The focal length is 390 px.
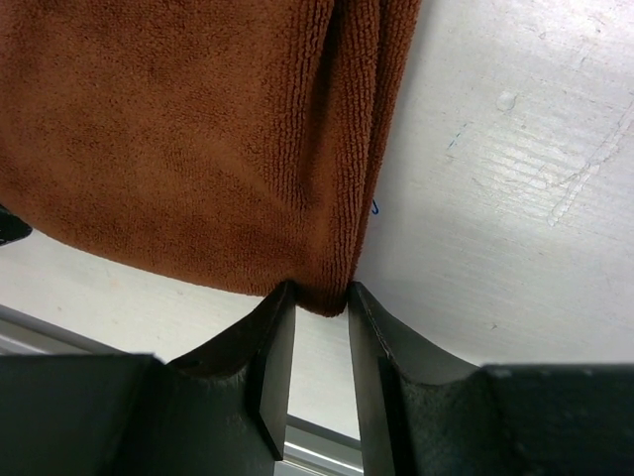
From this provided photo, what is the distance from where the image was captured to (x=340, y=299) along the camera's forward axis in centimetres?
14.3

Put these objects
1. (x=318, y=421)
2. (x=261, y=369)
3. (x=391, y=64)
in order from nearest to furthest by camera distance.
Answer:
(x=261, y=369)
(x=391, y=64)
(x=318, y=421)

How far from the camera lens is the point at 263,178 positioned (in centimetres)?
12.1

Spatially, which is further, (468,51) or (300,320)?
(300,320)

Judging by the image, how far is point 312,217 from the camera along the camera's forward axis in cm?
12.9

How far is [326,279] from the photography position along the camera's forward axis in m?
0.136

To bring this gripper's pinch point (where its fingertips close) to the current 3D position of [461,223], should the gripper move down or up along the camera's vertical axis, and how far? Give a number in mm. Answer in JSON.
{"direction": "up", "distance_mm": 25}

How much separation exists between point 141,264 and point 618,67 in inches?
6.57

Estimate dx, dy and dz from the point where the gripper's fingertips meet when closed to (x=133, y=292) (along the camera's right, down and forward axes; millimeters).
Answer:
(-90, 5, 35)

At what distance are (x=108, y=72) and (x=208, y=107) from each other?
0.034 m

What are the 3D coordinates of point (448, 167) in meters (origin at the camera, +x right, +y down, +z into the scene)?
(0.038, -0.023, 0.119)

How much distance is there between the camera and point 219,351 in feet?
0.266

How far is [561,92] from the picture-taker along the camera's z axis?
0.101 m

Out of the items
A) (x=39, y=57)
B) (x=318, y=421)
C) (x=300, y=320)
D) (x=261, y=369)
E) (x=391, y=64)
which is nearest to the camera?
(x=261, y=369)

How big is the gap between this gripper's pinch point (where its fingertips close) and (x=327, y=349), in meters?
0.037

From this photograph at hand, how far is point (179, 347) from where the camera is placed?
0.198 m

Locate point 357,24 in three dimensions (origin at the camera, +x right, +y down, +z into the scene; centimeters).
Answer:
(0.8, -5.4, 9.5)

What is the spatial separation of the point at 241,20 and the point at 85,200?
92mm

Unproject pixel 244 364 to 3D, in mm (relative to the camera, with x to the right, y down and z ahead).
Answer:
(-15, 22, 72)

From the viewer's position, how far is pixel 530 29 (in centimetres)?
9.6

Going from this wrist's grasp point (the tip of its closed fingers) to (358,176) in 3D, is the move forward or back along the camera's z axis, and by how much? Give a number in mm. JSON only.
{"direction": "back", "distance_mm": 35}

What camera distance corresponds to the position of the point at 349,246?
128mm

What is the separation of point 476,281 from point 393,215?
0.124 ft

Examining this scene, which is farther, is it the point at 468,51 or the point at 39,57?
the point at 39,57

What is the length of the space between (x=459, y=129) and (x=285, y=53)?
2.08 inches

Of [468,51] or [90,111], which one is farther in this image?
[90,111]

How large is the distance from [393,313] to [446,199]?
0.052 m
